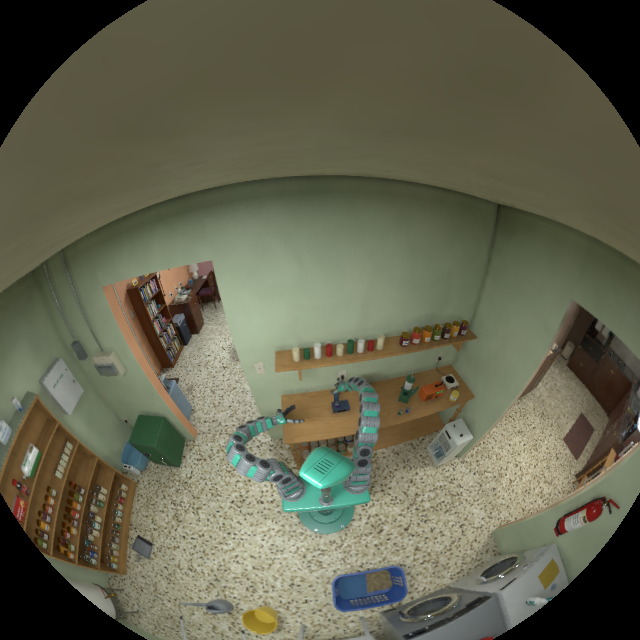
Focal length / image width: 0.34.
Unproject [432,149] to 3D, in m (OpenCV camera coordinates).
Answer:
(0.216, -0.327, 0.290)

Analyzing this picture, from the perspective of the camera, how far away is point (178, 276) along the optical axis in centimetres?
412.6

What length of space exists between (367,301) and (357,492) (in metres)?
1.287

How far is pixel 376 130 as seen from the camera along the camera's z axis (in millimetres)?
237

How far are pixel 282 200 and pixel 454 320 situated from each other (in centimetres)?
168.0

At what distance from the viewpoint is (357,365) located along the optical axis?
5.852ft

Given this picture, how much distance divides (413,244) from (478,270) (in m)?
0.738

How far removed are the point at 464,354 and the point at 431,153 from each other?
2.096 m

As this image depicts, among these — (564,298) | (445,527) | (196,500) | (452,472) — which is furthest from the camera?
(452,472)

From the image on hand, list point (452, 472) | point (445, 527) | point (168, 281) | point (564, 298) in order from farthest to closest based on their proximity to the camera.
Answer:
point (168, 281)
point (452, 472)
point (445, 527)
point (564, 298)

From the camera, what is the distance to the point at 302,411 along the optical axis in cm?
167.5

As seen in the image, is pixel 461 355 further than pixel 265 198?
Yes

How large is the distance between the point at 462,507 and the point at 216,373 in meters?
3.797

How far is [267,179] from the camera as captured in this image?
0.964m

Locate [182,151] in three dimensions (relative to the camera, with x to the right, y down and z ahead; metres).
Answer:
(-0.222, -0.273, 0.229)

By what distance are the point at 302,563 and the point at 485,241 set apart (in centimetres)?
316.9

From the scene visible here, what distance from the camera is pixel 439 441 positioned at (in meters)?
1.789

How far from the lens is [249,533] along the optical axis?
4.248 feet

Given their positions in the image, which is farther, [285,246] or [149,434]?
[149,434]

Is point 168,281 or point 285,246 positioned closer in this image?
point 285,246

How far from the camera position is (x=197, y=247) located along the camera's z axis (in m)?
1.087

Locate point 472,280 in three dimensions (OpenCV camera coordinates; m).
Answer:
(1.275, -0.330, 1.505)

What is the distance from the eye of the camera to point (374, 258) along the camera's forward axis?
1.301m
